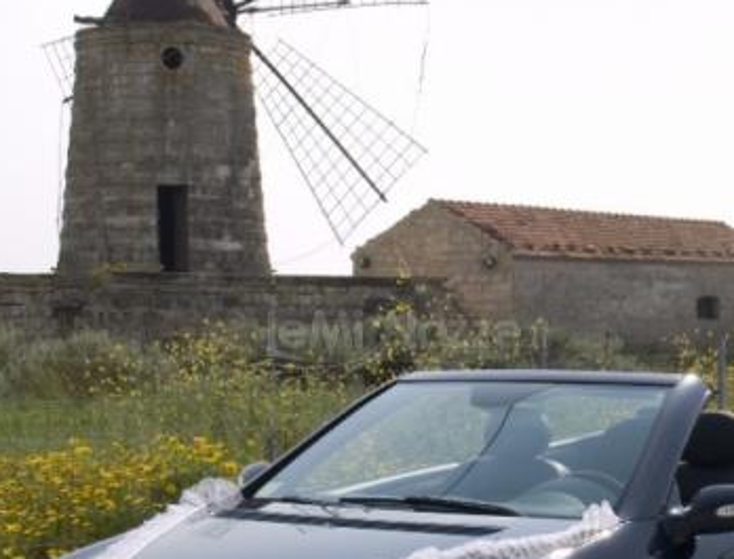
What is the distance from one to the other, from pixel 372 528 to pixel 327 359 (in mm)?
18529

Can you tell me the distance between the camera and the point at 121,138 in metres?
30.6

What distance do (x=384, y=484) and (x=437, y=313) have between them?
23.7 metres

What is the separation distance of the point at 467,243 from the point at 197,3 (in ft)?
33.1

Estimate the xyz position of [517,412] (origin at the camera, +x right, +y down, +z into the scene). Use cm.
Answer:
(53, 47, 609)

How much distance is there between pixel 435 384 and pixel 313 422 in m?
6.14

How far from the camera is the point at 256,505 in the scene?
6.04 meters

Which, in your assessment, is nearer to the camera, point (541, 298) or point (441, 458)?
point (441, 458)

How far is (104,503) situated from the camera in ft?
29.8

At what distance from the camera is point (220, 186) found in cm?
3090

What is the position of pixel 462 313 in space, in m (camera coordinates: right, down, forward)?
(1.91, 0.67, 34.19)

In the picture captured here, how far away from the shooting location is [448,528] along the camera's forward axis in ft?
17.5

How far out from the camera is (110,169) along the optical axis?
1207 inches

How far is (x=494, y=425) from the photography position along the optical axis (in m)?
6.08

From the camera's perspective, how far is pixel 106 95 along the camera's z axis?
3078cm

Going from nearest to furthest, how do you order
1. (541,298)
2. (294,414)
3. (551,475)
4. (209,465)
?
(551,475)
(209,465)
(294,414)
(541,298)

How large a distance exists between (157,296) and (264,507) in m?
22.7

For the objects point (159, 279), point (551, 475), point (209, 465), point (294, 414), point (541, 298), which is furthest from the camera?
point (541, 298)

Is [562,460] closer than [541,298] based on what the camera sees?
Yes

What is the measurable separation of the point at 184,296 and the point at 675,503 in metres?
23.4

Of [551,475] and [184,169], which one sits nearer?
[551,475]

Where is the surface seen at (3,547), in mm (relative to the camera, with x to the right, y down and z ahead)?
(-1780, 1311, 8417)

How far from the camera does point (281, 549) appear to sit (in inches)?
207
